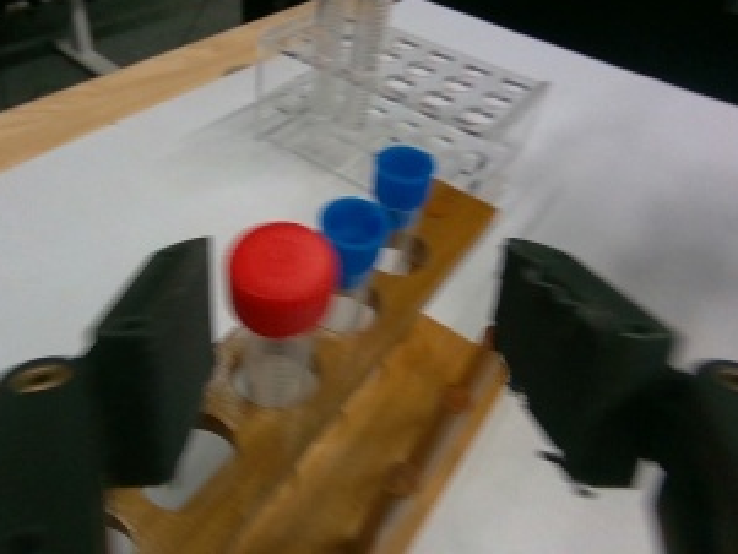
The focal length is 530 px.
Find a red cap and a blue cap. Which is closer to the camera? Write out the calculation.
Red cap: pixel (283, 265), depth: about 9.7 cm
Blue cap: pixel (354, 229), depth: about 12.5 cm
Depths: 9.7 < 12.5
Closer: red cap
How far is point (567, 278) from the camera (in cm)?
8.2
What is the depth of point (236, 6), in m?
2.174
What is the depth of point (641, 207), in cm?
34.7
